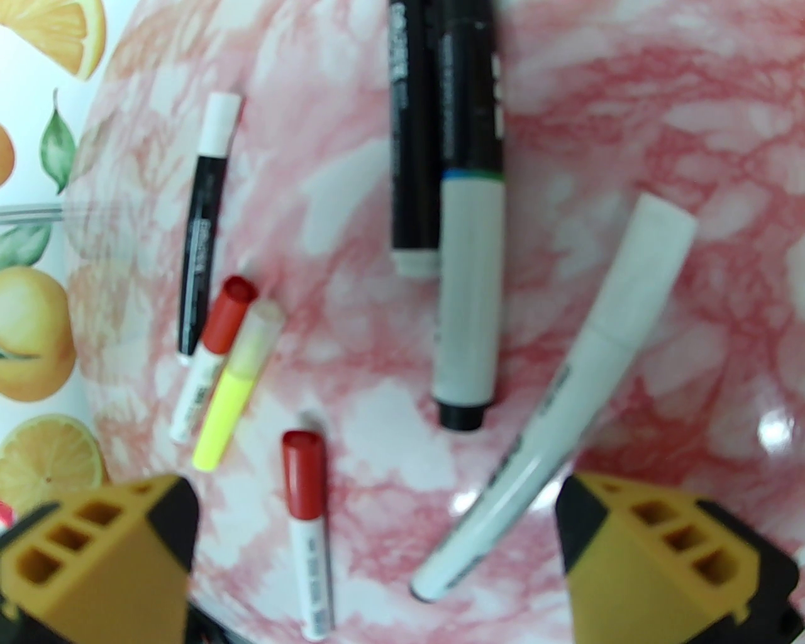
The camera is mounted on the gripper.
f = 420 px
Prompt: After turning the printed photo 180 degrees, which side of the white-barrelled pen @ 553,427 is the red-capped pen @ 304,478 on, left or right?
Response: Right.

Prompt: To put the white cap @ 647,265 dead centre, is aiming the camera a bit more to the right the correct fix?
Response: Yes.

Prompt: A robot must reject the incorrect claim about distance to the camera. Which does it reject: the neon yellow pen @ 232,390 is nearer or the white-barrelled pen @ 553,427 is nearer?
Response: The neon yellow pen is nearer.

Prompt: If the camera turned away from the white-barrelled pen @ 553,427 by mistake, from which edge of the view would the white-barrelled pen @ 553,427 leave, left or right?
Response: Right.

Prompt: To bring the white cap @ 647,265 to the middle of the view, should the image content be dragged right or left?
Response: Left.

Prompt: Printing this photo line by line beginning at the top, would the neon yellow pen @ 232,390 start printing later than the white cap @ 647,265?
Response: Yes.

